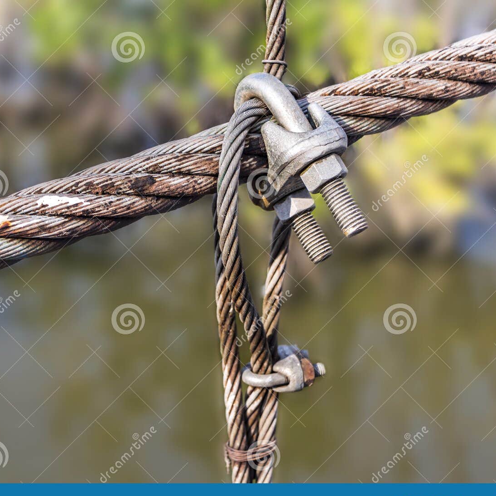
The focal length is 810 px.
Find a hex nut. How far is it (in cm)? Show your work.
Position in the image: (323, 172)
Edge pixels: (304, 184), (342, 161)
Size in the image = sqrt((342 - 304)**2 + (184 - 161)**2) = 44 px
Real size ~ 2.0 cm
Depth = focal length * real size / size in the image = 810 * 2.0 / 44 = 36.8 cm
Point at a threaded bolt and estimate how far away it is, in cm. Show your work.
Position in the image: (344, 207)
Edge pixels: (328, 182), (358, 233)
Size in the image = sqrt((358 - 328)**2 + (233 - 182)**2) = 59 px
Real size ~ 2.7 cm
Depth = focal length * real size / size in the image = 810 * 2.7 / 59 = 37.1 cm
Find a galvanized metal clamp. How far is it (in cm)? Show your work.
Position in the image: (302, 165)
Edge pixels: (263, 72), (331, 253)
Size in the image = sqrt((331 - 263)**2 + (253 - 72)**2) = 193 px
Real size ~ 9.0 cm
Depth = focal length * real size / size in the image = 810 * 9.0 / 193 = 37.8 cm
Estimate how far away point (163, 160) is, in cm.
38.9
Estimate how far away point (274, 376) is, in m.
0.417
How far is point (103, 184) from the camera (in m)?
0.383
